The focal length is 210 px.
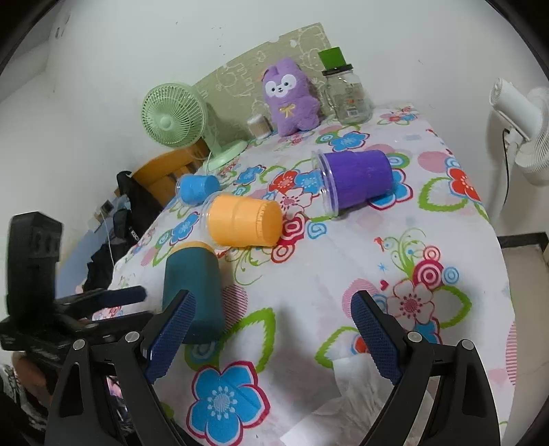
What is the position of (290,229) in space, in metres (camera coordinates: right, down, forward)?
(0.021, -0.006, 0.257)

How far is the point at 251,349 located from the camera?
0.168 m

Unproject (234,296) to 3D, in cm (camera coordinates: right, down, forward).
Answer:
(-4.2, 6.8, 22.3)

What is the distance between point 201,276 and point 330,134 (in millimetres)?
400

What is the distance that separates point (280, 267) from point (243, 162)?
1.284 feet

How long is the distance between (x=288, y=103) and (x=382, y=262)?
0.466 metres

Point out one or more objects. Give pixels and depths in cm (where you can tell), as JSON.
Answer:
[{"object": "orange cup", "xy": [243, 223], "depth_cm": 22.4}, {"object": "flowered desk", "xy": [446, 260], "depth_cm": 13.6}, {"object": "purple cup", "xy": [353, 180], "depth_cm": 19.3}, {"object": "teal cup", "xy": [192, 292]}]

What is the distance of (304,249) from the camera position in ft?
0.739

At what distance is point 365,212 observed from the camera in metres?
0.220

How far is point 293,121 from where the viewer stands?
1.599ft

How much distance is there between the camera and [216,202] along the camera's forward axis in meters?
0.243

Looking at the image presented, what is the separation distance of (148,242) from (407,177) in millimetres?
552

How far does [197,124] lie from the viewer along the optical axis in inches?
19.72

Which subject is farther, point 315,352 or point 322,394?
point 315,352

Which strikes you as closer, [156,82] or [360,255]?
[360,255]

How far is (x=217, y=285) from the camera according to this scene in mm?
207

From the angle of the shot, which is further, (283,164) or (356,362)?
(283,164)

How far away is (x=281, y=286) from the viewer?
20.4cm
